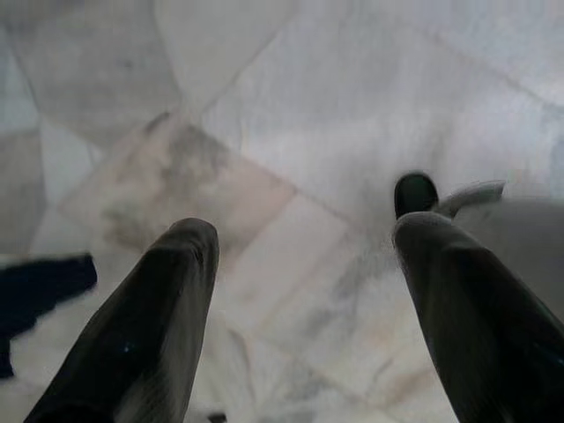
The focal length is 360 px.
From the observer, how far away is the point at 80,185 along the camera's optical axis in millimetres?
761

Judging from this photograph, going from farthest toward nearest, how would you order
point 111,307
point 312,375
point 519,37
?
point 312,375, point 519,37, point 111,307

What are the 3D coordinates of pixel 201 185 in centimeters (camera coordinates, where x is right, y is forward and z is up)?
(-16.3, 69.2, 5.0)

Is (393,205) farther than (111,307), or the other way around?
(393,205)

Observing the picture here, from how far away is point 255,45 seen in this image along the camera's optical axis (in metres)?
0.641

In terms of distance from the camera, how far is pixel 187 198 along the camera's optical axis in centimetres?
70.1

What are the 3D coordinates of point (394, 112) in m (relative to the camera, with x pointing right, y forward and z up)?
(0.182, 0.610, 0.168)

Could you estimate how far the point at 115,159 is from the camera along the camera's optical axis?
72.6 cm

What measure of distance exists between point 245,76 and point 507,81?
435 mm

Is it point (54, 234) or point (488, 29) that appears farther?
point (54, 234)

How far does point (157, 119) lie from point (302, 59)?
0.980ft

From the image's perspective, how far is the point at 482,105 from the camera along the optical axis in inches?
23.02

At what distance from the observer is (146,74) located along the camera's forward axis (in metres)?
0.689

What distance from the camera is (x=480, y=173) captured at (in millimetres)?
596

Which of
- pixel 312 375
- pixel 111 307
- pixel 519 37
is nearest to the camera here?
pixel 111 307

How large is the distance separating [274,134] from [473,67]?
0.345 meters

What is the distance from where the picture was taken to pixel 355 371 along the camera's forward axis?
2.228 feet

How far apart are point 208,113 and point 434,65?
400 mm

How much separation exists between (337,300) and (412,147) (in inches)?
11.96

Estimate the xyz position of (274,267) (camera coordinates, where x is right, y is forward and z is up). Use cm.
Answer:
(-2.3, 68.2, -10.6)

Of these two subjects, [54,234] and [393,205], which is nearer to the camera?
[393,205]

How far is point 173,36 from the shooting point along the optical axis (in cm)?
67.0

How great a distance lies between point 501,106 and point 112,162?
72.0cm
